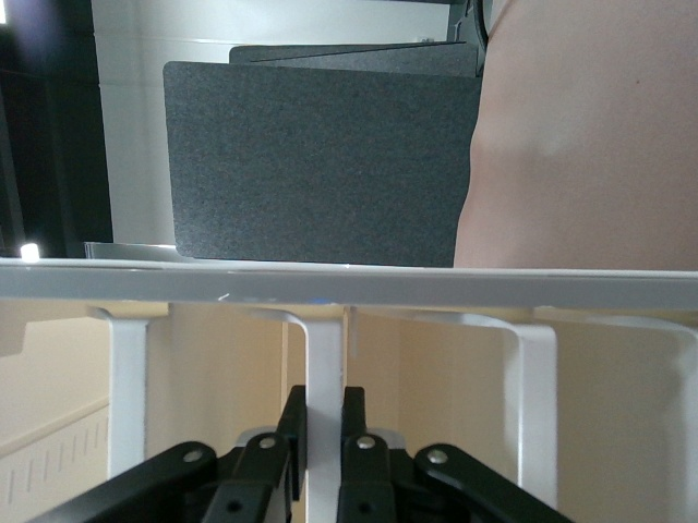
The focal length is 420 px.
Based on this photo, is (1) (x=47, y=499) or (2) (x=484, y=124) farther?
(2) (x=484, y=124)

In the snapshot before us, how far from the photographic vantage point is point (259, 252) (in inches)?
106.92

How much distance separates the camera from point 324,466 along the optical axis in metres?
0.141

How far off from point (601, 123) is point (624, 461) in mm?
194

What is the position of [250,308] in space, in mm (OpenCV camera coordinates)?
(-37, 16, 155)

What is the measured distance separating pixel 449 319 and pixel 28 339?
16.8 centimetres

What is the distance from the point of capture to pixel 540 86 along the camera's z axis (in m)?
0.346

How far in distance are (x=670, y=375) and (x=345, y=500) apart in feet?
0.456

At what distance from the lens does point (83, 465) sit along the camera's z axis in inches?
8.52

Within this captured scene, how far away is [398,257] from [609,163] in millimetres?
2472

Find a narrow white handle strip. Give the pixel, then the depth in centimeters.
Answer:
[325,369], 14.2 centimeters

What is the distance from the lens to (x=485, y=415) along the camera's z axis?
0.170 m

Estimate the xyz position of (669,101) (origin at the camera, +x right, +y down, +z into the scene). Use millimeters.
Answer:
(155, -81, 206)

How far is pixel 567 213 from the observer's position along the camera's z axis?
0.295 meters

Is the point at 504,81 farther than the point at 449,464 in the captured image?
Yes

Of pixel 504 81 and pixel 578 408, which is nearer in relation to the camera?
pixel 578 408

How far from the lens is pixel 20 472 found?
172 millimetres

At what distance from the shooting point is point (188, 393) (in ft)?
0.562
